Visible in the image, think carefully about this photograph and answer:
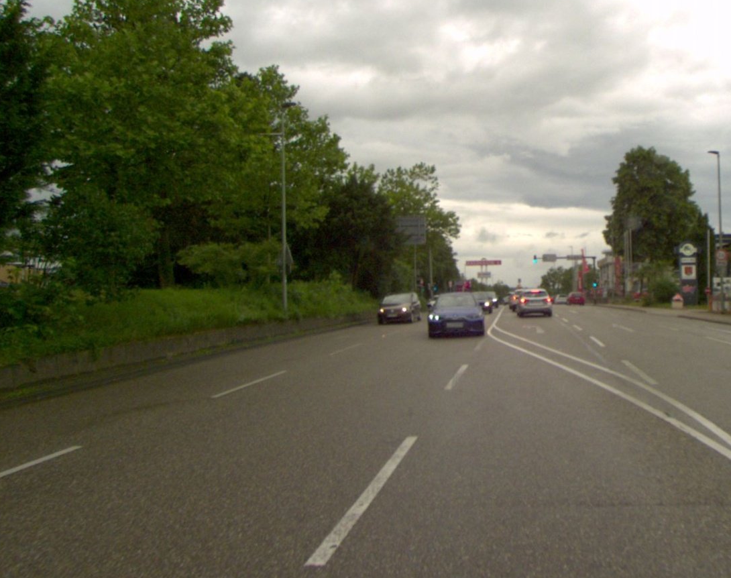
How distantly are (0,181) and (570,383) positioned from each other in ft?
35.3

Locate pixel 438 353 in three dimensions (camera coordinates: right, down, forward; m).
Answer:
(2.01, 1.65, 15.77)

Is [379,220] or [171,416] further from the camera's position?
[379,220]

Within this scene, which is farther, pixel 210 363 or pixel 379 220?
pixel 379 220

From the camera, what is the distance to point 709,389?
343 inches

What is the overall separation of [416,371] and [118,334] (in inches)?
287

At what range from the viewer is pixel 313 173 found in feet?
91.2

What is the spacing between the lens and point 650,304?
45710 millimetres

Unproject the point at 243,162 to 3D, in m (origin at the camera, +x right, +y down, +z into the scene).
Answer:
(-3.13, -3.50, 18.07)

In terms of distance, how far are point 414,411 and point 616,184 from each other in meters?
68.0

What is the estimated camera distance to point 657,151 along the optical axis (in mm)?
66490

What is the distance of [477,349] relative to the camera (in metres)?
16.0

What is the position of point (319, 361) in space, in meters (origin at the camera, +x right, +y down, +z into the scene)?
(-0.93, 1.77, 15.42)

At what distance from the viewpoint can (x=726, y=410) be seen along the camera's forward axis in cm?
723

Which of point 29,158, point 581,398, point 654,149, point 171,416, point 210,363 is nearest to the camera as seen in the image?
point 581,398

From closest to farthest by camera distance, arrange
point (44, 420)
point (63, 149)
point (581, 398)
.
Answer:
point (581, 398) < point (44, 420) < point (63, 149)

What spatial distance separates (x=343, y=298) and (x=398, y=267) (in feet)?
44.5

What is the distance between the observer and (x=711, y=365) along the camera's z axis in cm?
1141

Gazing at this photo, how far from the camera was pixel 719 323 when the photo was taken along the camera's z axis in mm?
23859

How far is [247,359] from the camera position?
17234 mm

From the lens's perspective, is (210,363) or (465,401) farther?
(210,363)

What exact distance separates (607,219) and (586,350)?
62.3 m

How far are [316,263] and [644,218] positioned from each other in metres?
42.4
